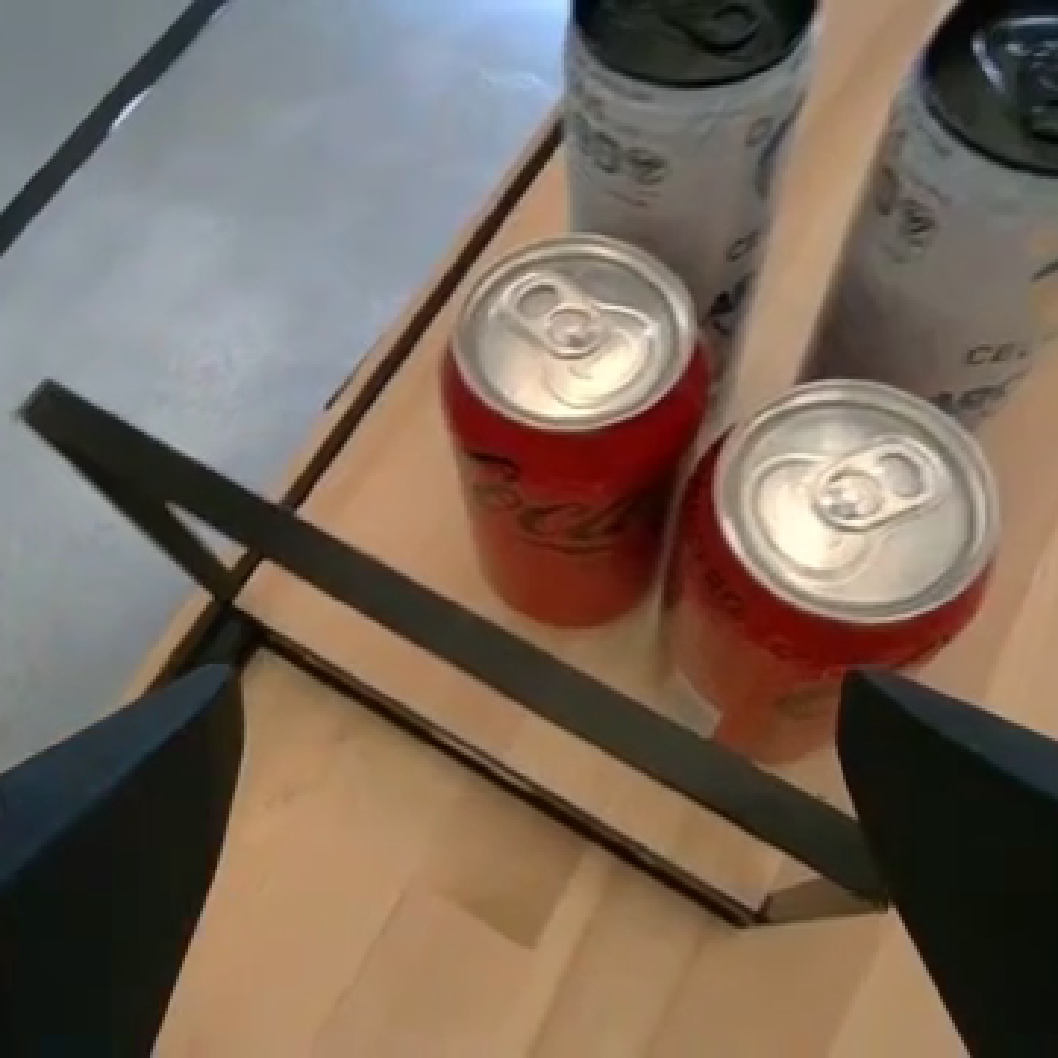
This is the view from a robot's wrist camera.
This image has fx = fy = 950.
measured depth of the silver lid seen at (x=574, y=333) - 0.218 meters
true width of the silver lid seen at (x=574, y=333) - 0.054 meters
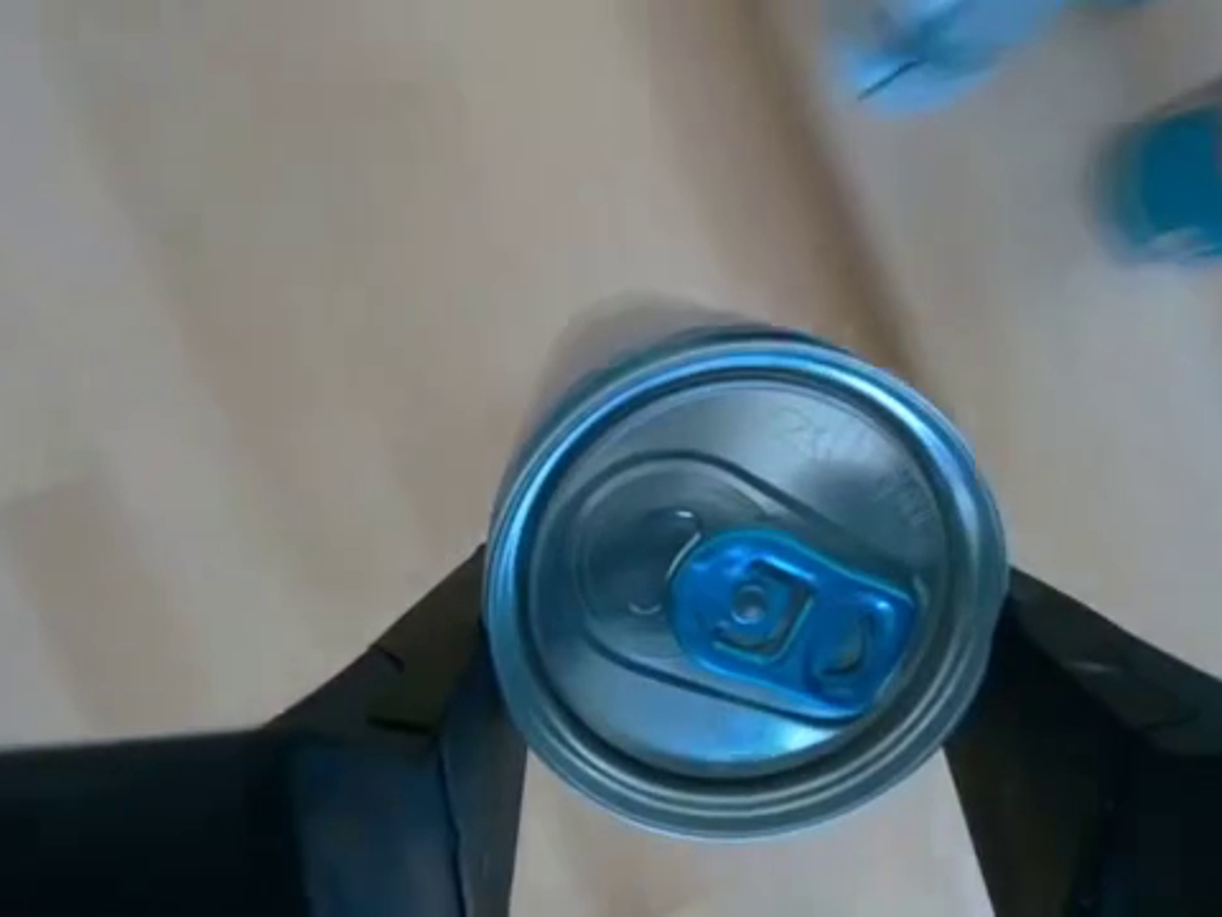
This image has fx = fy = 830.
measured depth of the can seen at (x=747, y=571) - 0.080 meters
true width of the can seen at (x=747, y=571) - 0.050 meters
